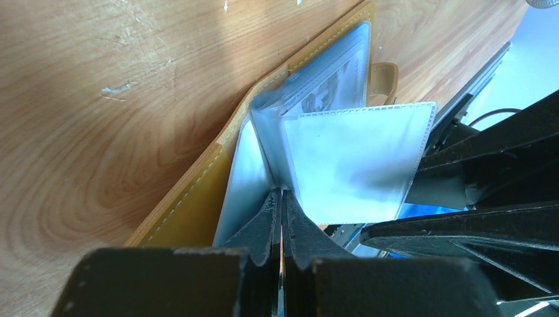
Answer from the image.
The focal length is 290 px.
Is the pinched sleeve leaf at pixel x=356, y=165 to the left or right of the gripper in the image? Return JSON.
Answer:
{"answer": "right"}
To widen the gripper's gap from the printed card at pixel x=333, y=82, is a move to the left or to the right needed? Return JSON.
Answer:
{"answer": "left"}
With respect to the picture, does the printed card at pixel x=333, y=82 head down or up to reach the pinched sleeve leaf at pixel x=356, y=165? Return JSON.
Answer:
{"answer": "down"}
